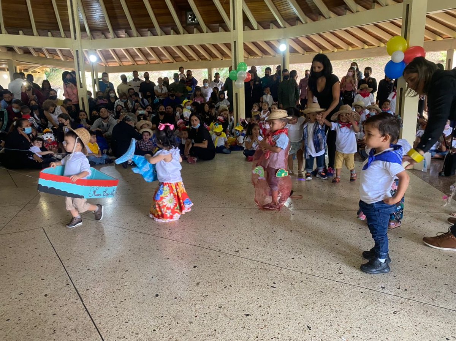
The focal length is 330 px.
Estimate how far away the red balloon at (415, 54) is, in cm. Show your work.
Endpoints: (403, 60), (425, 52)
Real size ≈ 36.4 cm
Apparent size = sqrt((425 - 403)^2 + (60 - 52)^2) = 23 px
Distance from the camera = focal length * real size / apparent size = 330 * 36.4 / 23 = 522.3 cm
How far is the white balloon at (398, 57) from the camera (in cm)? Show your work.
Endpoints: (390, 56), (404, 56)
Real size ≈ 21.2 cm
Apparent size = 404 - 390 = 14 px
Distance from the camera = focal length * real size / apparent size = 330 * 21.2 / 14 = 499.7 cm
